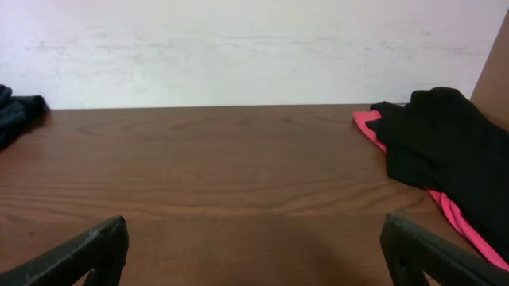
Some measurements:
forward gap from fingertips along the approach axis to the black cloth at (x=448, y=146) (cm)	27.9
the black cloth at (x=448, y=146) lateral position vs fingertips (cm)	right by 29.4
